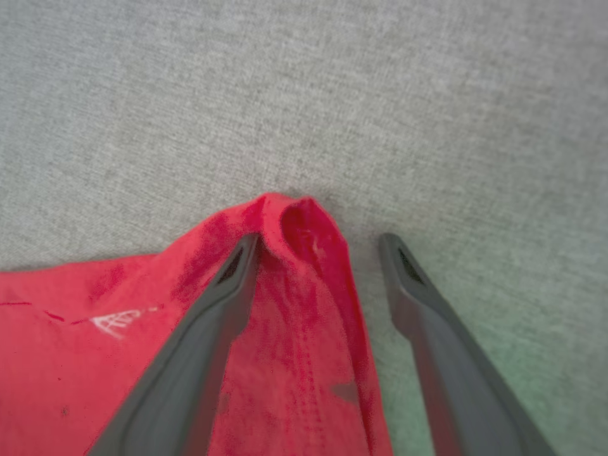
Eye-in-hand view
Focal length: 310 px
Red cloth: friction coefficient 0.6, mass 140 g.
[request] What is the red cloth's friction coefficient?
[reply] The red cloth's friction coefficient is 0.6.
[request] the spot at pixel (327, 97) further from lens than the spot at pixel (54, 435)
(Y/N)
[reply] N
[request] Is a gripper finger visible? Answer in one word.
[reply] Yes
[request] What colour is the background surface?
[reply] Grey
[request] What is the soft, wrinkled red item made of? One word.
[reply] Fabric
